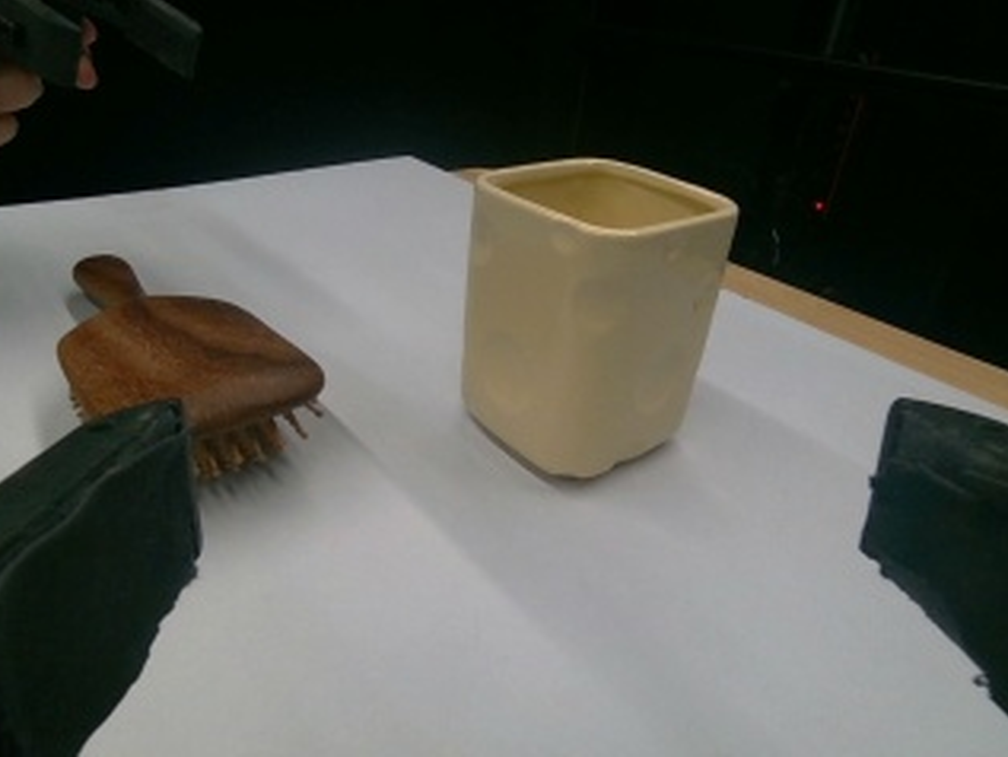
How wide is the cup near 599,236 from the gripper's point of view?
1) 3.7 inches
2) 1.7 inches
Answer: 1
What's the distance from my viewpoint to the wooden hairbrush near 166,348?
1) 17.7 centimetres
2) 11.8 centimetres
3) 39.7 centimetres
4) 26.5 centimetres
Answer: 4
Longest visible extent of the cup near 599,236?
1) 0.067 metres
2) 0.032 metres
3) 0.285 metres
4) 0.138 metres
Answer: 4
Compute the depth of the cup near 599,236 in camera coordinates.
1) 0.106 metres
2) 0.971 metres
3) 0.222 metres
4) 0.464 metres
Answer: 3
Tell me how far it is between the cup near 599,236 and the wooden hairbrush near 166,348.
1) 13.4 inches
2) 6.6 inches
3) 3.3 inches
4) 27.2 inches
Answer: 2
